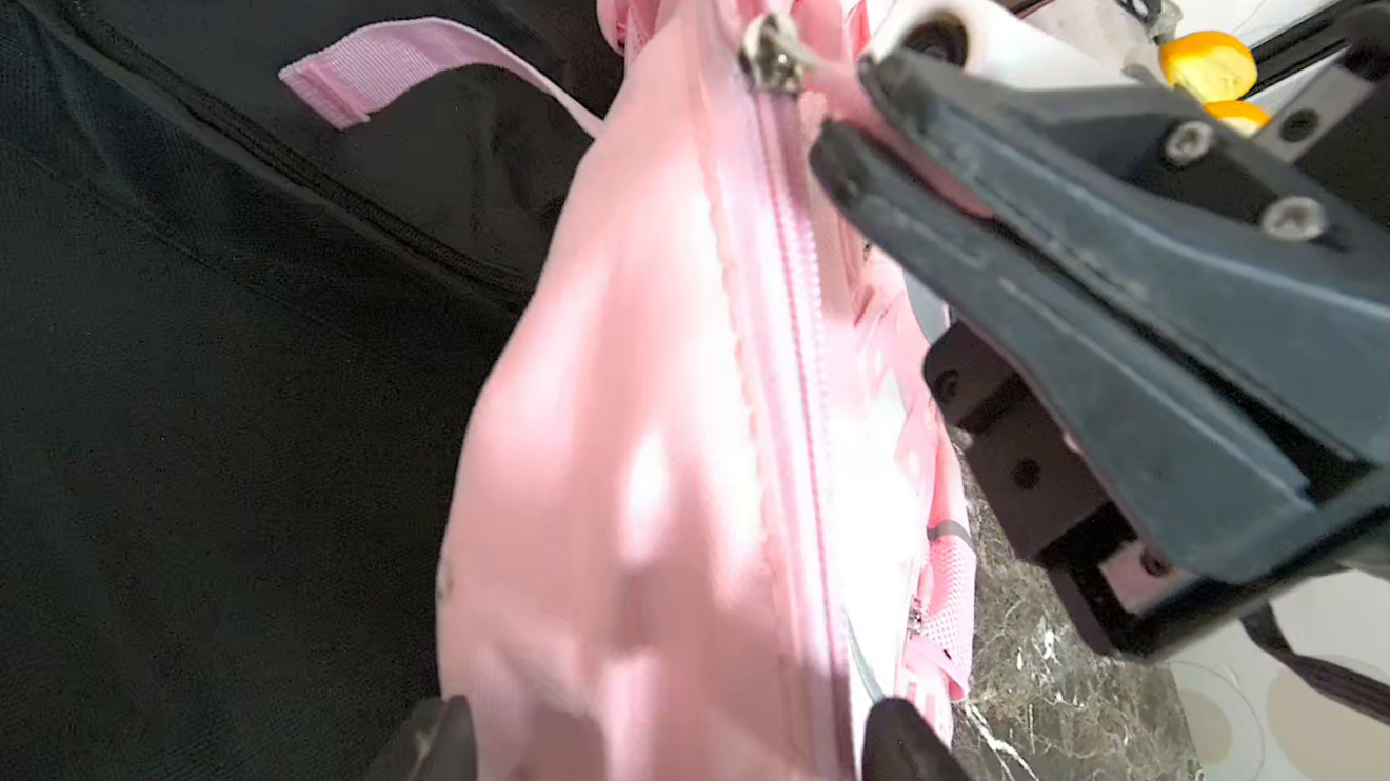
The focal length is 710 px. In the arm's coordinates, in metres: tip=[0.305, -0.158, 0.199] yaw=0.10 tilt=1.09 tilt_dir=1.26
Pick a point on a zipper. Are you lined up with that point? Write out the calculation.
Zipper: pixel (218, 114)
Going straight down, the gripper lands at: (368, 729)
Offset right in the picture ≈ -0.075 m
Offset up in the picture ≈ 0.155 m
Picture right, in the arm's axes = (cos(yaw), sin(yaw)) = (cos(0.10), sin(0.10)) = (0.995, 0.100)
Picture up, in the arm's axes = (-sin(yaw), cos(yaw)) = (-0.100, 0.995)
Move = offset right × picture right + offset up × picture up = -0.075 × (0.995, 0.100) + 0.155 × (-0.100, 0.995) = (-0.090, 0.147) m
New position = tip + move = (0.305, -0.158) + (-0.090, 0.147) = (0.215, -0.011) m
Length of the move = √((-0.090)² + 0.147²) = 0.172 m
Lined up (within 0.02 m)? 0.172 ≥ 0.02, so no
